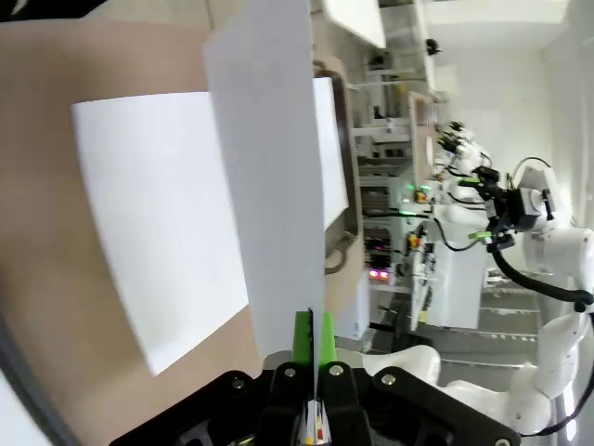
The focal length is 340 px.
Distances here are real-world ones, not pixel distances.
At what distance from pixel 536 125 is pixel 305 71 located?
4849 millimetres

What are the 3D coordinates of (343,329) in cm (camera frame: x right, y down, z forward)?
(34.2, 73.2, 229.1)

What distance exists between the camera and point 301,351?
0.384 feet

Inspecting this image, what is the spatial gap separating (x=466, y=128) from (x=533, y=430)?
418.0cm

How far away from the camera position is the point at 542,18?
2279 mm

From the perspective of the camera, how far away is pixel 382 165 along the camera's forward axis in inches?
100.89

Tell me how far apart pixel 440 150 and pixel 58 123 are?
2.85 meters

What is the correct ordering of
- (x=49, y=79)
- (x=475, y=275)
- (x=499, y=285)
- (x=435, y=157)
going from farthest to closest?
(x=499, y=285)
(x=435, y=157)
(x=475, y=275)
(x=49, y=79)

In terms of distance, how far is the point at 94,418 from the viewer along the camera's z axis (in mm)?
256

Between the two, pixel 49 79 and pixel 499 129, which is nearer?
pixel 49 79

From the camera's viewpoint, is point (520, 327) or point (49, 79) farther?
point (520, 327)

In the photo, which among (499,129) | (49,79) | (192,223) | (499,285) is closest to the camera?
(49,79)

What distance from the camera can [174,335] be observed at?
360mm

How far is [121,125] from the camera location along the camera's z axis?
0.29 m

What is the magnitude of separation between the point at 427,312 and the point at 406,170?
3.487 ft

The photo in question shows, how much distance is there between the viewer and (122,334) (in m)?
0.30

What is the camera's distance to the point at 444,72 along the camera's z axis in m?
3.81

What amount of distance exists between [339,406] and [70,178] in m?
0.28

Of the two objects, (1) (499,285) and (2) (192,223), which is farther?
(1) (499,285)

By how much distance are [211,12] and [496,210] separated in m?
1.69

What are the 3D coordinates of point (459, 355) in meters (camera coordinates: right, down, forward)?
(2.109, 1.659, 3.738)

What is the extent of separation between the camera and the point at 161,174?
33.7 cm

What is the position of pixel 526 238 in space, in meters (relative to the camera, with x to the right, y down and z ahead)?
(0.490, 0.026, 0.594)
